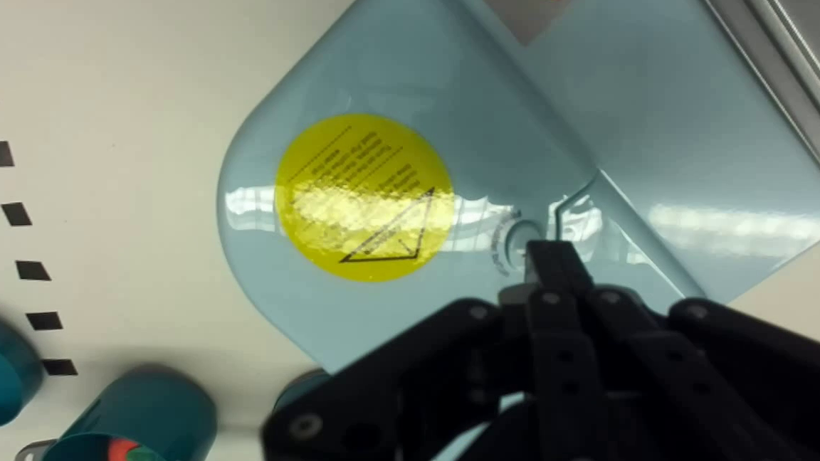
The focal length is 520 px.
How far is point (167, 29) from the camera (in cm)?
36.3
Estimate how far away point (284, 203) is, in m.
0.190
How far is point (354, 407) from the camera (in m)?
0.091
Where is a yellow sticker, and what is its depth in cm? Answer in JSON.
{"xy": [364, 196], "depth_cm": 18.8}
